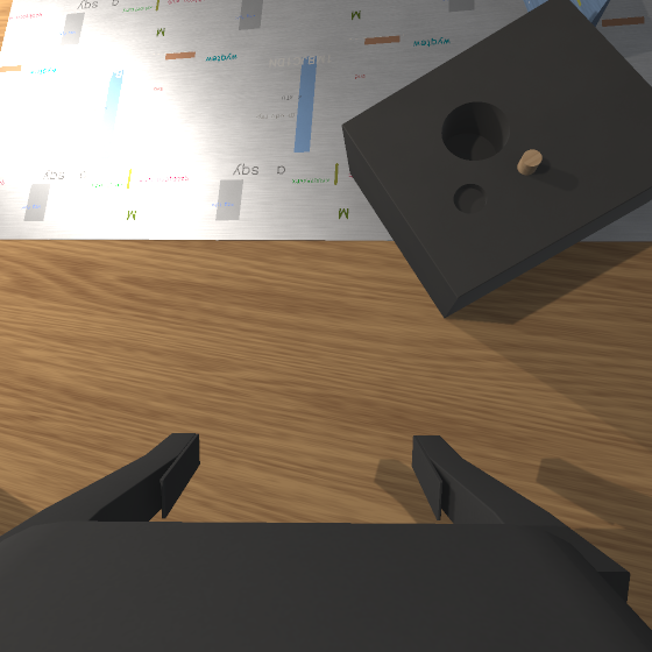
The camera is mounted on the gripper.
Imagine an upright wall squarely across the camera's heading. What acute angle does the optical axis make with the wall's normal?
76 deg
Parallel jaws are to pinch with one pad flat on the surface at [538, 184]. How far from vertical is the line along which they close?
0 deg
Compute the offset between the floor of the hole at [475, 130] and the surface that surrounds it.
26 mm
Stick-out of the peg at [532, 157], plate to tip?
8 mm
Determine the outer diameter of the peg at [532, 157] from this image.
9 mm
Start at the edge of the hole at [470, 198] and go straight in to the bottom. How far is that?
4 mm
